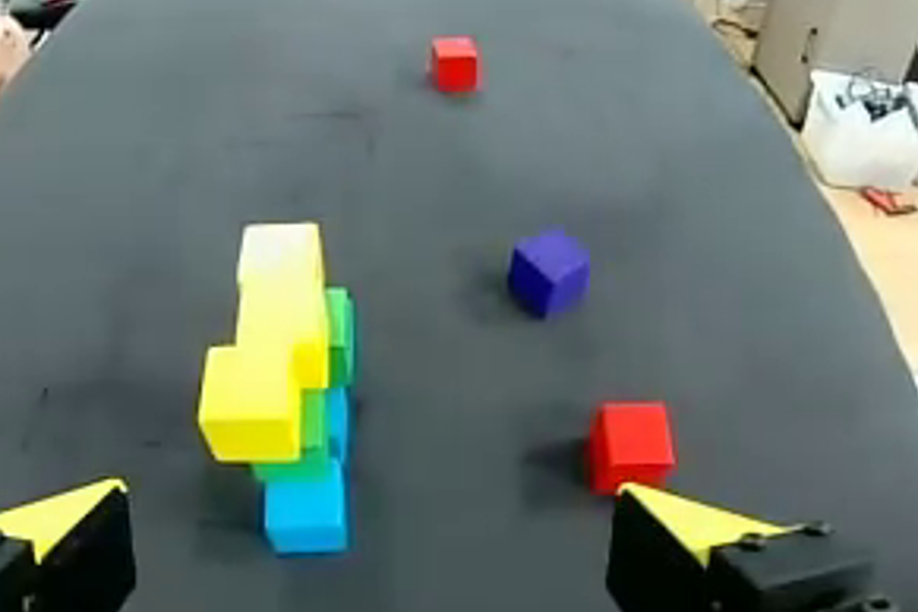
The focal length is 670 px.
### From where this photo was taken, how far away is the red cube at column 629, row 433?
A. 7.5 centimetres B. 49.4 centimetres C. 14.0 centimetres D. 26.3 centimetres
D

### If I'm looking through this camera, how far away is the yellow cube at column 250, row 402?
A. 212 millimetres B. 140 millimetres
A

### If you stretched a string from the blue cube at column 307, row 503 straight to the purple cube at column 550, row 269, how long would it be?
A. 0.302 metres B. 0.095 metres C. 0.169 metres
C

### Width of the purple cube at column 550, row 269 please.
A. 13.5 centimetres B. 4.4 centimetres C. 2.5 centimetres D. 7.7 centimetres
B

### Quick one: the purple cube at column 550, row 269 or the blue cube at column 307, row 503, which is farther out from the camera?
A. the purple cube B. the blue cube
A

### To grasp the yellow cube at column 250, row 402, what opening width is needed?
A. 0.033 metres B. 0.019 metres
A

